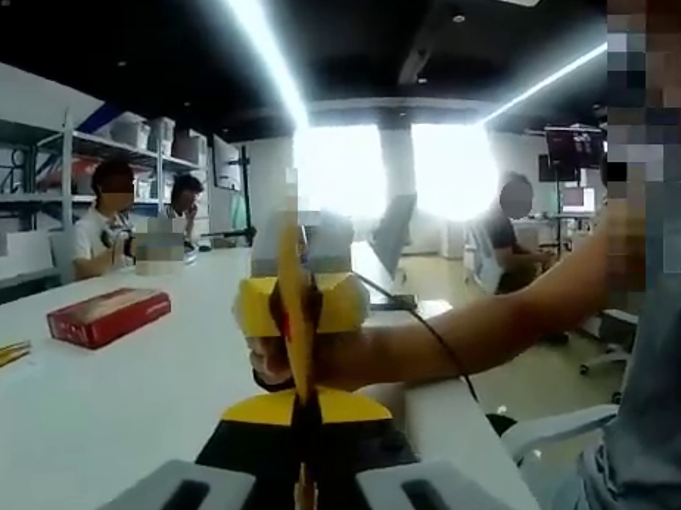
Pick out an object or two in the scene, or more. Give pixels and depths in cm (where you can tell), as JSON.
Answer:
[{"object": "red box", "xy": [106, 314], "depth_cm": 42.4}, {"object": "yellow coffee pouch", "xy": [295, 316]}, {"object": "white desk", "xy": [74, 434]}]

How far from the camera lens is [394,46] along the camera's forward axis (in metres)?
3.103

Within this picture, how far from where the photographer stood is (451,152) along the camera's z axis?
478.5 cm

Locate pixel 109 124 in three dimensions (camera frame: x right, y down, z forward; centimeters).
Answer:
(-266.9, -151.9, 265.3)

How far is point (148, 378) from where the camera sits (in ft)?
1.064

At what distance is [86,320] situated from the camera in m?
0.387

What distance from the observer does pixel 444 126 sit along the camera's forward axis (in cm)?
476.9

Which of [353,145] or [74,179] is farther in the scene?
[353,145]

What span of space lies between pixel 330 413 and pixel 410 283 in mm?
3746

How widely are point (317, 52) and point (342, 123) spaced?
69.65 inches

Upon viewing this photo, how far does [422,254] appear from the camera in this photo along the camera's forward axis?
501.0 cm

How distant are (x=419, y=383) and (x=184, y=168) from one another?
4425 mm

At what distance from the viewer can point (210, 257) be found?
158.3 cm

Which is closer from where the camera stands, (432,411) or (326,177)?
(432,411)

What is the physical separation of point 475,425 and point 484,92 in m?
5.083

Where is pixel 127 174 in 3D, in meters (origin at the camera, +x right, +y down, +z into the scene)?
(-1.050, -0.395, 1.242)

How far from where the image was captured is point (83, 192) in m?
2.128

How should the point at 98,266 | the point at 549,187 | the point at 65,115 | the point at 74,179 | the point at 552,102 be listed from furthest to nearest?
the point at 549,187 > the point at 552,102 > the point at 74,179 > the point at 65,115 > the point at 98,266
